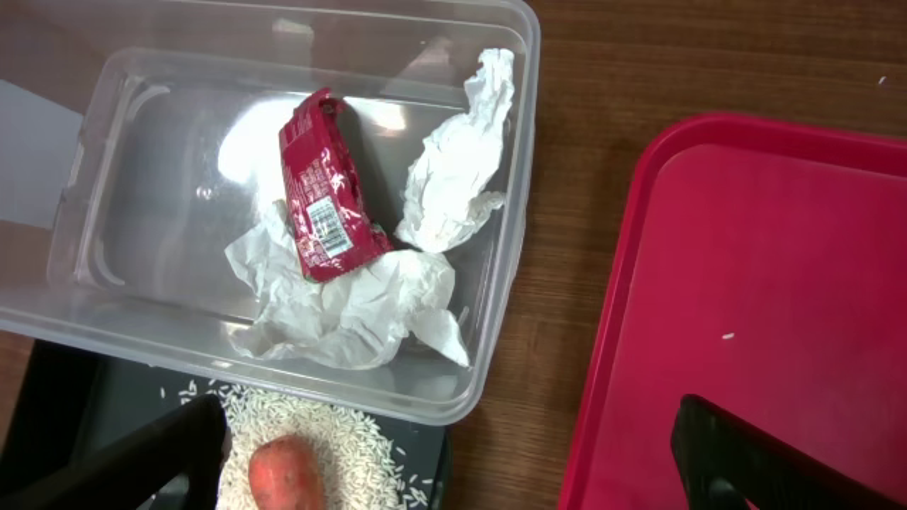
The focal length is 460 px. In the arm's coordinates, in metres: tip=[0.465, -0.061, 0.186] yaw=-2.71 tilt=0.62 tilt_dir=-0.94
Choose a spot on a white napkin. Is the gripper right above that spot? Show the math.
White napkin: pixel (337, 323)
Spot straight below the gripper: (483, 374)
Gap right in the image: about -0.089 m
Gap up in the image: about 0.020 m
Image right, in the arm's axes = (cos(yaw), sin(yaw)) = (cos(-2.71), sin(-2.71)) = (-0.908, -0.418)
Image up, in the arm's axes = (-sin(yaw), cos(yaw)) = (0.418, -0.908)
Move = gap right * image right + gap up * image up = -0.089 * (-0.908, -0.418) + 0.020 * (0.418, -0.908) = (0.089, 0.019) m
Goal = tip + move = (0.465, -0.061) + (0.089, 0.019) = (0.554, -0.042) m
Length of the move = sqrt(0.089^2 + 0.019^2) = 0.091 m
Lined up (within 0.02 m)? 0.091 >= 0.02, so no
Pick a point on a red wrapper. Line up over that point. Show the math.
Red wrapper: pixel (342, 241)
Spot straight below the gripper: (483, 374)
Gap right in the image: about -0.085 m
Gap up in the image: about 0.066 m
Image right, in the arm's axes = (cos(yaw), sin(yaw)) = (cos(-2.71), sin(-2.71)) = (-0.908, -0.418)
Image up, in the arm's axes = (-sin(yaw), cos(yaw)) = (0.418, -0.908)
Move = gap right * image right + gap up * image up = -0.085 * (-0.908, -0.418) + 0.066 * (0.418, -0.908) = (0.105, -0.024) m
Goal = tip + move = (0.465, -0.061) + (0.105, -0.024) = (0.570, -0.085) m
Length of the move = sqrt(0.105^2 + (-0.024)^2) = 0.108 m
Already lined up (within 0.02 m)? 0.108 >= 0.02, so no
